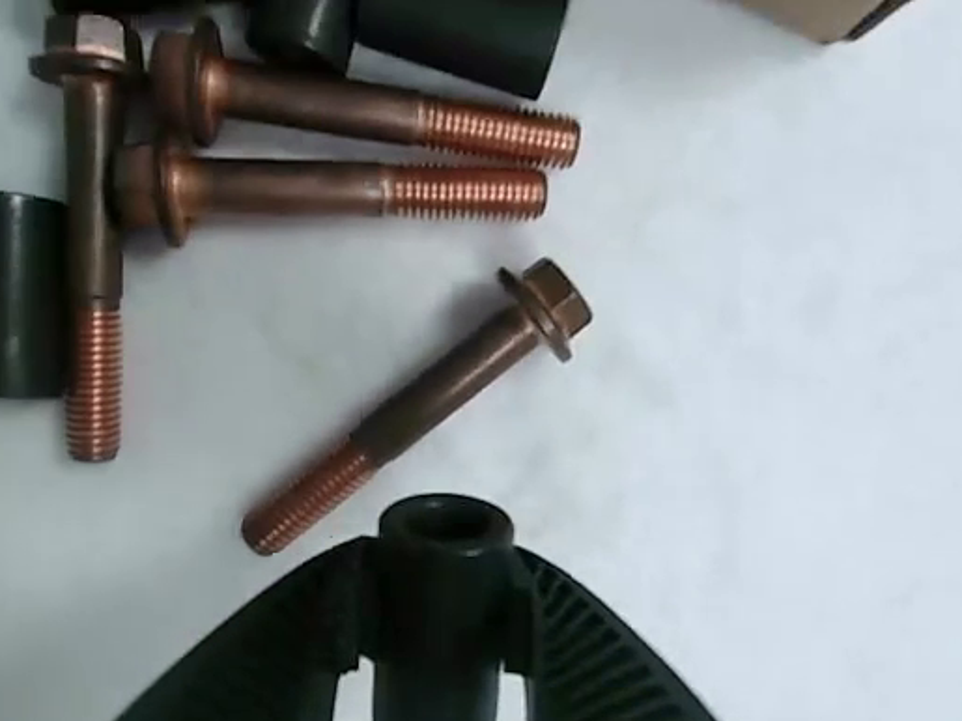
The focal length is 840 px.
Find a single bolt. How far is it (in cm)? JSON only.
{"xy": [417, 400], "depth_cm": 15.9}
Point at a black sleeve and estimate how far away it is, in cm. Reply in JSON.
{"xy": [438, 682], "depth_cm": 12.3}
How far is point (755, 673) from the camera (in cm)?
18.0
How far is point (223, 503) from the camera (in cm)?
17.2
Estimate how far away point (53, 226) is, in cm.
15.5
